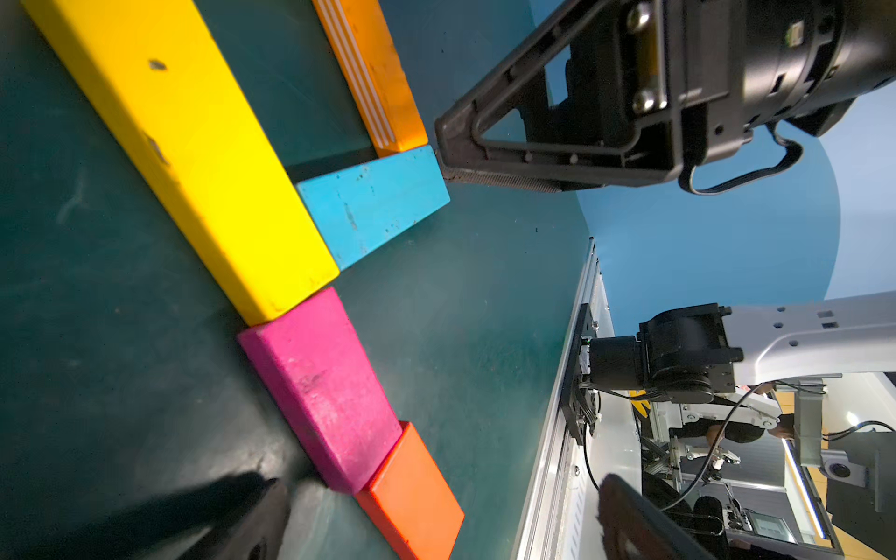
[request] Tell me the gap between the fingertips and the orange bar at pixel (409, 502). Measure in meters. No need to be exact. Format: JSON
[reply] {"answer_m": 0.04}
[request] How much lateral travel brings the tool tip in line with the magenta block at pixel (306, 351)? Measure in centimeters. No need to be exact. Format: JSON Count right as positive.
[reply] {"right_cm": -4}
